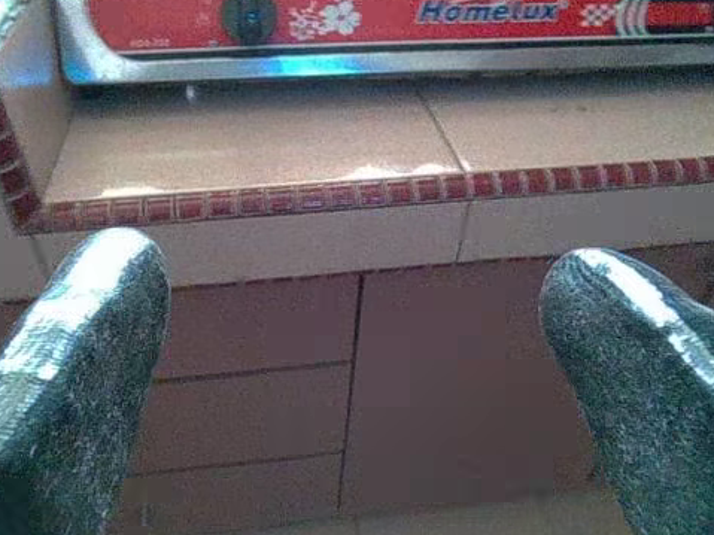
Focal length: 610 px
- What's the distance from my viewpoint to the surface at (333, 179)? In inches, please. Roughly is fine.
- Around 15in
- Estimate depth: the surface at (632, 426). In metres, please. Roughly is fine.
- Around 0.08m
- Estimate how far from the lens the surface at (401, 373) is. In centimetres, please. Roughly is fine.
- Around 61cm
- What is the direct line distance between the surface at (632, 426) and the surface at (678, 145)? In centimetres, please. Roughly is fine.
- Around 41cm
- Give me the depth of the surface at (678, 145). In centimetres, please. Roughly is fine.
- Around 43cm
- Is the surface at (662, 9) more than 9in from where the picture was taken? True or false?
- True
